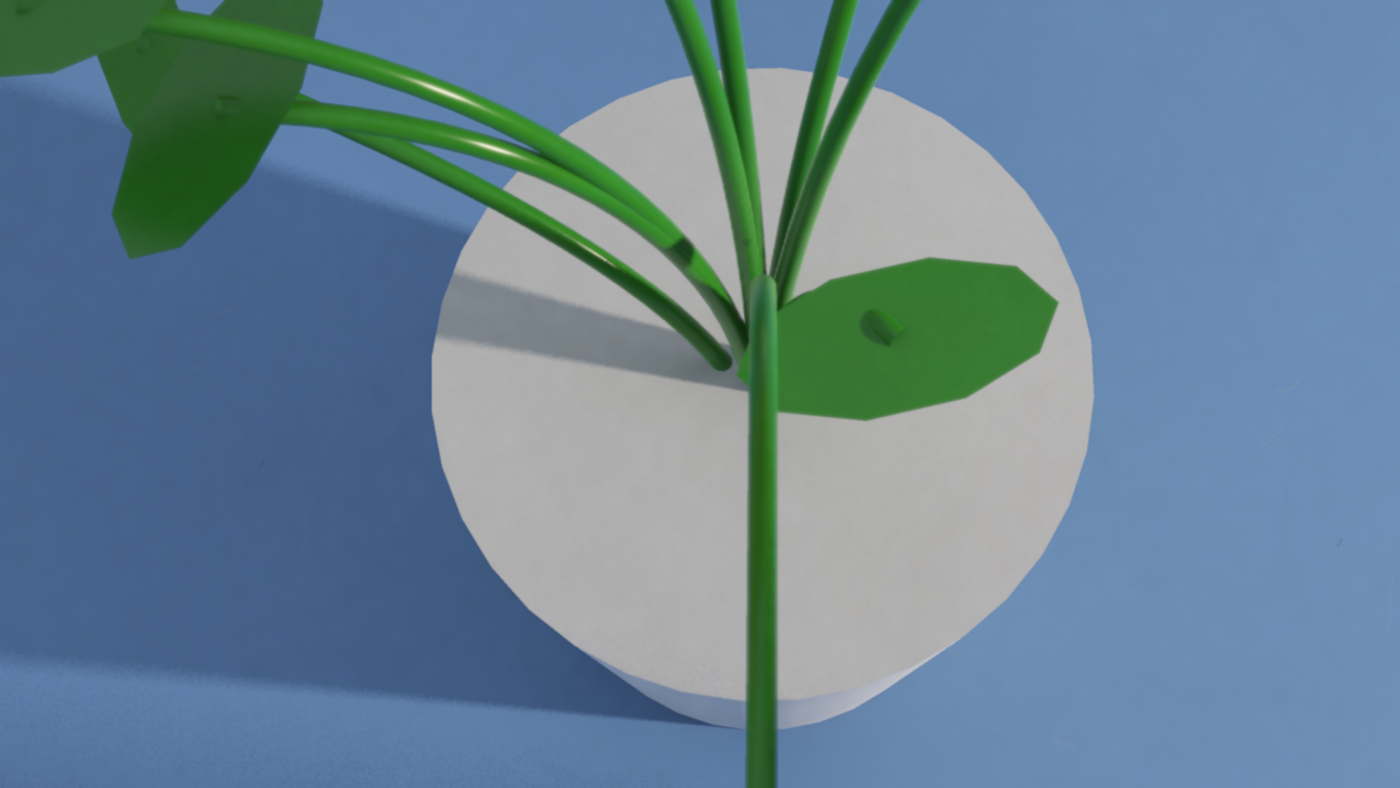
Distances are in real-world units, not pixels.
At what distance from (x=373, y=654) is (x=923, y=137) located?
17.3 cm

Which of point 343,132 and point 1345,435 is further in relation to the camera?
point 1345,435

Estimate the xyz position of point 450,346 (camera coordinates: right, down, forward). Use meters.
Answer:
(-0.046, -0.009, 0.733)

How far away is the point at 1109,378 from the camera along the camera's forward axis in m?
0.845

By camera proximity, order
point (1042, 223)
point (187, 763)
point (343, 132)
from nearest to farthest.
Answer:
point (343, 132) < point (1042, 223) < point (187, 763)

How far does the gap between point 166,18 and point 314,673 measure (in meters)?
0.267

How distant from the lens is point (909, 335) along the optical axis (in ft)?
2.100

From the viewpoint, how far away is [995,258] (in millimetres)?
737

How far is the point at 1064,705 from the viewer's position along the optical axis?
824 mm

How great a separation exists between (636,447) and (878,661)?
60 millimetres

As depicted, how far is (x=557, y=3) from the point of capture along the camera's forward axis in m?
0.871

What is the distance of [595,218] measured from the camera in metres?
0.740

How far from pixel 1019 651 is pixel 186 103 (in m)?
0.280

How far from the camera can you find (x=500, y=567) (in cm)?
72.1

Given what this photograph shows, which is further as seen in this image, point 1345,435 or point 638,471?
point 1345,435

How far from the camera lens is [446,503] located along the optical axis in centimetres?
83.8

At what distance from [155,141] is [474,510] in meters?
0.136

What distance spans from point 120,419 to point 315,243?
0.186ft

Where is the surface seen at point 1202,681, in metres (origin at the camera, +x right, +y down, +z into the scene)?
(0.105, 0.060, 0.825)

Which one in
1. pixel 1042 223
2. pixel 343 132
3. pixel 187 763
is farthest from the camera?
pixel 187 763

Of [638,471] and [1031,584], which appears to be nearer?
[638,471]

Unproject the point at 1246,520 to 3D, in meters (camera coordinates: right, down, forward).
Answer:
(0.115, 0.027, 0.835)

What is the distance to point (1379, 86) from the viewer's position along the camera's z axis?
863 mm
